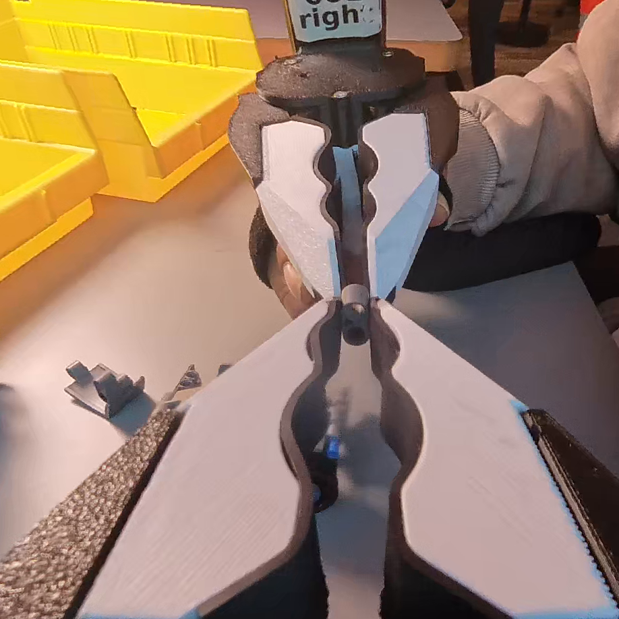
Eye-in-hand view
(1) What's the depth to the point at <481, 518> (centimeters)? Answer in a sentence.
Solution: The depth is 7.2 centimetres.
(2) From this vantage point, how far off is the point at <166, 121> (centimeters)? Tell me briefly.
Solution: Close to 62.1 centimetres.
(3) Is the point at <413, 36> more in the foreground than the point at <496, 238>?
Solution: no
(4) How far into the scene is the point at <216, 413>, counting from the camera (centimeters)? Answer in a sentence.
Solution: Its depth is about 9.6 centimetres.
(5) i need the depth for the point at <543, 52>
In centimeters, please. Tell me briefly.
Solution: Depth: 321.8 centimetres.
(6) What's the z-distance of the point at <387, 603> from the camera (centimeters)? Tell me briefly.
Solution: 19.6 centimetres from the camera.
(7) What distance separates the point at <216, 413> from the point at <496, 238> (centimeters)? Answer in a sentence.
Solution: I get 31.9 centimetres.
